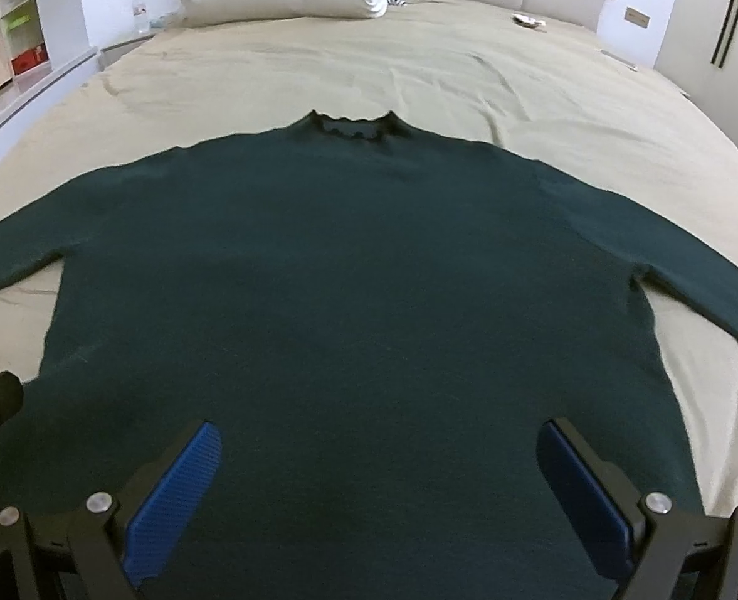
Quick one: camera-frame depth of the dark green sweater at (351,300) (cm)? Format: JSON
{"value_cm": 24.5}
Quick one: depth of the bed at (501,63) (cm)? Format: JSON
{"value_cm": 63.2}
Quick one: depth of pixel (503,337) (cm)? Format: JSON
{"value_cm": 23.0}
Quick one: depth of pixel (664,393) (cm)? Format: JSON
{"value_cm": 19.9}
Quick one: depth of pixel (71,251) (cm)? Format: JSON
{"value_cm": 25.7}
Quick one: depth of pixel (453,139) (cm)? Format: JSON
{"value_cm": 38.4}
